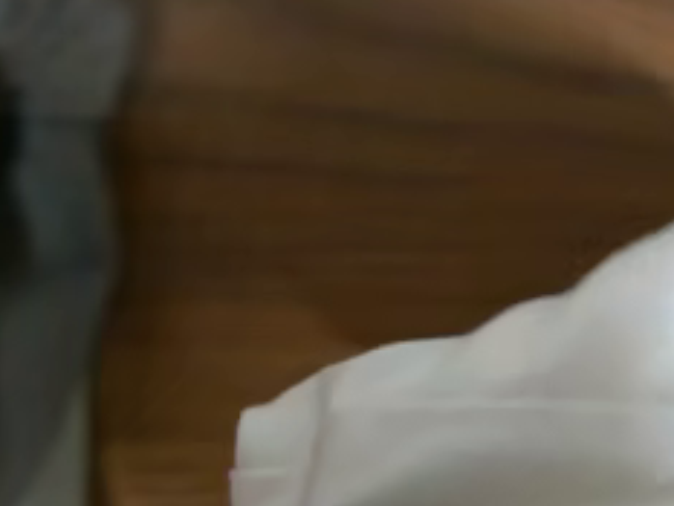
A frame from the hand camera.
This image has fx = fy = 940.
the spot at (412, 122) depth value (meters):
0.196
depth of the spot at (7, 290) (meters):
0.151
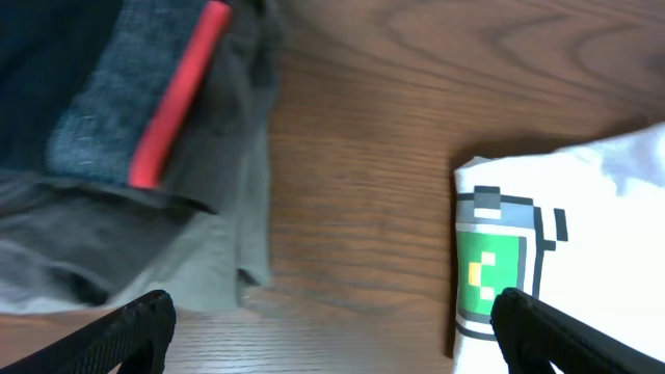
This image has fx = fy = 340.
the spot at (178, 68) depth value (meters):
0.172
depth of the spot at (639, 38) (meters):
0.359
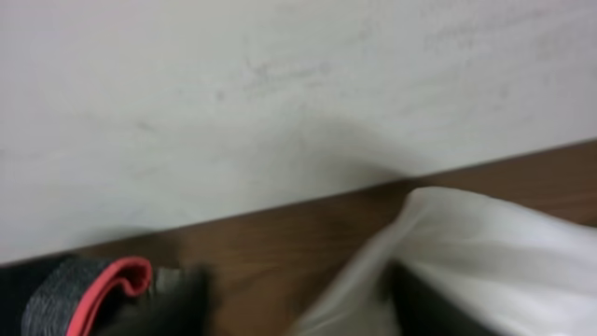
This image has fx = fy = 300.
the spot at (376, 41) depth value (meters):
0.196
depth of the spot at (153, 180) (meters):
0.283
